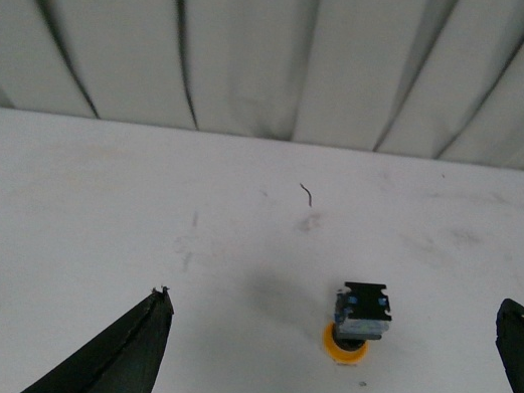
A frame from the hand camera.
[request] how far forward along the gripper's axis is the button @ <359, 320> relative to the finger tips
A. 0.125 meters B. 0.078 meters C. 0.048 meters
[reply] A
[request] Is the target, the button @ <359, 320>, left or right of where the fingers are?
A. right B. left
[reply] A
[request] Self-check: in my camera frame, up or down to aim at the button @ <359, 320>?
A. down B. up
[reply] A
